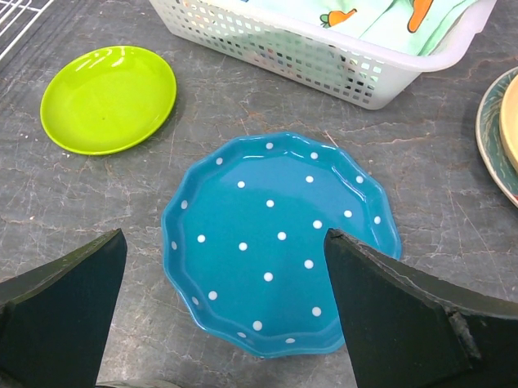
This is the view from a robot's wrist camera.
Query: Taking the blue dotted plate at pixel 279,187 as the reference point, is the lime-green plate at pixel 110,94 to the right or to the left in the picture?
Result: Left
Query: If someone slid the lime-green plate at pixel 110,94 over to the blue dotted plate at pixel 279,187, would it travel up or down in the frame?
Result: Down
